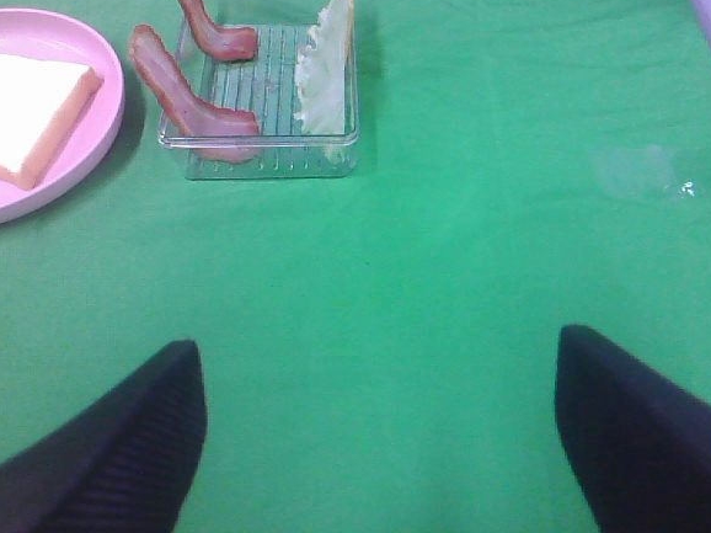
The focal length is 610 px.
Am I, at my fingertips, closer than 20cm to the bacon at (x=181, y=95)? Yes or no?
no
